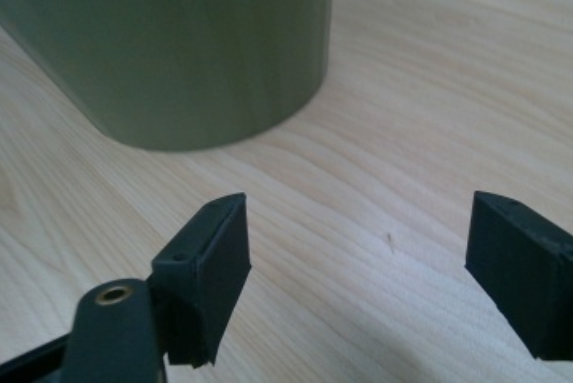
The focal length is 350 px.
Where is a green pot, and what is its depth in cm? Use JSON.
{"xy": [184, 72], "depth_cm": 15.1}
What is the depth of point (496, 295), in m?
0.087
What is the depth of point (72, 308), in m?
0.141
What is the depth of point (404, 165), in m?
0.184
